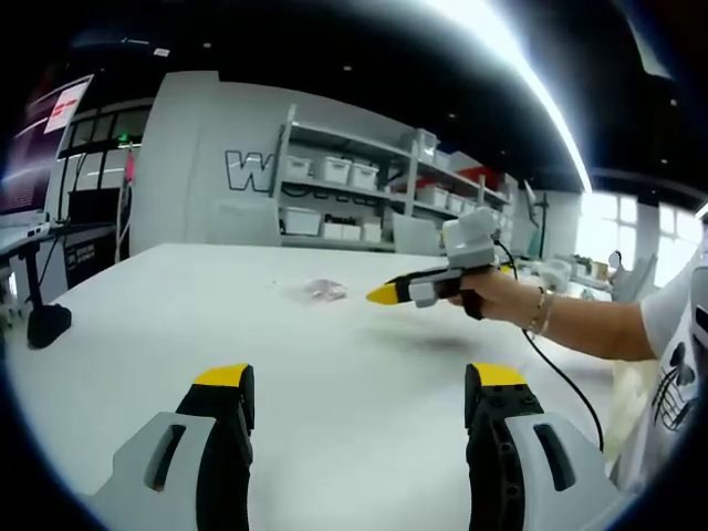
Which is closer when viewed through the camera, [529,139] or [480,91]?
[480,91]

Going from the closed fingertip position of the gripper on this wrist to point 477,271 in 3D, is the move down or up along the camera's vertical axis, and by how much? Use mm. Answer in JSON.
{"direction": "up", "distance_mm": 44}

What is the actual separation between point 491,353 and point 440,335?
9.0 cm

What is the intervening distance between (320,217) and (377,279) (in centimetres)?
254.6

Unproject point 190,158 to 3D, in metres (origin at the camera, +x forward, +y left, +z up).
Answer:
(2.388, 2.361, 1.512)

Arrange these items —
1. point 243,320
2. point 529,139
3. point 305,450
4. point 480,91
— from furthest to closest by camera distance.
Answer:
point 529,139
point 480,91
point 243,320
point 305,450

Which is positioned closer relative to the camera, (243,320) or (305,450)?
(305,450)

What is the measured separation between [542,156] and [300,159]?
4919 mm

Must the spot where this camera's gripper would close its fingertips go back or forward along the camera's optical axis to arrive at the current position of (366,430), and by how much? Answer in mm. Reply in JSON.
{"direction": "forward", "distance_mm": 27}

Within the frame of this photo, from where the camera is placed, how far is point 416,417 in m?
0.17

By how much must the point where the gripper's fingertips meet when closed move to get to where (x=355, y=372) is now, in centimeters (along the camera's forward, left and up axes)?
(10.9, 0.1, -6.3)

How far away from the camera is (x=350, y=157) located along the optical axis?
3.15 m

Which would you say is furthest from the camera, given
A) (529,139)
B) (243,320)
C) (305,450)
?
(529,139)

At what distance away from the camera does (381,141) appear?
3.54 m

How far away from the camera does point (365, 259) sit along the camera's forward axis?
106.6 centimetres

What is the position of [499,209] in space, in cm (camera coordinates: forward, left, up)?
(445.9, -314.5, 127.7)

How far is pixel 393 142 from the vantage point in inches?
143.32

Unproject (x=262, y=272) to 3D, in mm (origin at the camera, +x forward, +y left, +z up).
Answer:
(593, 260, -16)

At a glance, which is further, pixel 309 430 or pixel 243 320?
pixel 243 320

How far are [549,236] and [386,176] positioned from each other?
14.121 feet

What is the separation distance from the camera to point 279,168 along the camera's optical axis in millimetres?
2452

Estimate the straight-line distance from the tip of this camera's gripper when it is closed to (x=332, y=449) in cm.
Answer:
8.2

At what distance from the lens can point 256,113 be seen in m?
2.67

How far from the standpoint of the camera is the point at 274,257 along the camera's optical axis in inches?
32.80

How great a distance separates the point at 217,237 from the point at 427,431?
1550 millimetres

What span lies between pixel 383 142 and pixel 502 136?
243.5 centimetres

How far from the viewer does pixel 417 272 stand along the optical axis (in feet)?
1.11
